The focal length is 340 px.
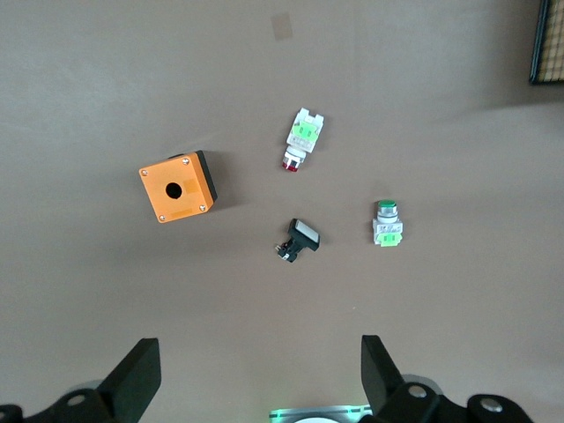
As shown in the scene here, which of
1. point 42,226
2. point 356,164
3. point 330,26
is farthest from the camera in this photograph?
point 42,226

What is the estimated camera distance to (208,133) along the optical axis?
483 mm

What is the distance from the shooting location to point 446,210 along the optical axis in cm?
51.1

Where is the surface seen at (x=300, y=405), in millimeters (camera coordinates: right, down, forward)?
(29, 357, 636)

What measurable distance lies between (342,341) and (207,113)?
431 millimetres

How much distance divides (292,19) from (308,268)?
354 millimetres

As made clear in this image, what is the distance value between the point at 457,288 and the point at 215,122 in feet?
1.51

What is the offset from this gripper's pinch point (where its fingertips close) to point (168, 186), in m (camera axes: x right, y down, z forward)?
(-0.140, -0.100, 0.279)

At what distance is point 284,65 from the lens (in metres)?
0.45

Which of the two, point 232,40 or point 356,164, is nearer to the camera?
point 232,40

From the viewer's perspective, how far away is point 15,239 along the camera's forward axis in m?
0.54

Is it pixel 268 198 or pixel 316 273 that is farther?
pixel 316 273

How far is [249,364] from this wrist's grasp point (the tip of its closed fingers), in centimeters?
49.1

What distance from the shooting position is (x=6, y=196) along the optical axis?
517mm

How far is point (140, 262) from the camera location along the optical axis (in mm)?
548

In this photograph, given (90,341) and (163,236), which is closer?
(163,236)

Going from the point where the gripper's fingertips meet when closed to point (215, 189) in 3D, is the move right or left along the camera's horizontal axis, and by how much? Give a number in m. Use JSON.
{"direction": "left", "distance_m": 0.092}

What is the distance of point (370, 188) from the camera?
1.649ft

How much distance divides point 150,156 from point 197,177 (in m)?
0.11

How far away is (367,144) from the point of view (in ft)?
1.58

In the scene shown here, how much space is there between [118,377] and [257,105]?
0.41 meters

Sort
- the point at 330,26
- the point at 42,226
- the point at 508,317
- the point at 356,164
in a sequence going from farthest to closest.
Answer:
the point at 508,317
the point at 42,226
the point at 356,164
the point at 330,26

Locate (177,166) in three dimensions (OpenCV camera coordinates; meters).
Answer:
(-0.136, -0.062, 0.432)

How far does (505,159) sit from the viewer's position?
0.48m

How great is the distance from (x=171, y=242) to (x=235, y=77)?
10.46 inches

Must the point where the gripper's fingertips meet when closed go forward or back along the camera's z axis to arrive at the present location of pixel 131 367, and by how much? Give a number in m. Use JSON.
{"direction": "back", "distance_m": 0.041}

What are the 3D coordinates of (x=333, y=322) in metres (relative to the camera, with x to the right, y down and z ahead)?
(0.082, 0.181, 0.576)
